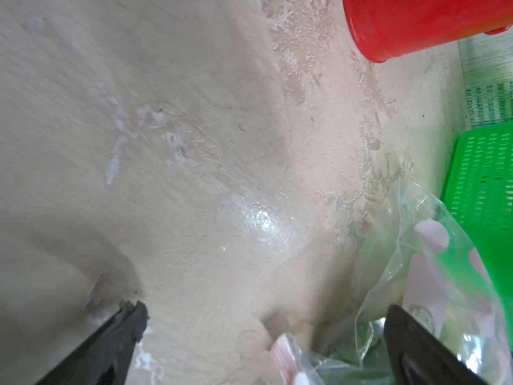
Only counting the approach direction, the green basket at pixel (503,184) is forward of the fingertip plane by 7 in.
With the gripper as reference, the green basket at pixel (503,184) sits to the right.
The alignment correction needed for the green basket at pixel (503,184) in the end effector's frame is 11 in to the right and 2 in down.
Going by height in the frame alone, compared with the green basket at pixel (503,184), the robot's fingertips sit lower.
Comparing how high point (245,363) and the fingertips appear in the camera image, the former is lower.
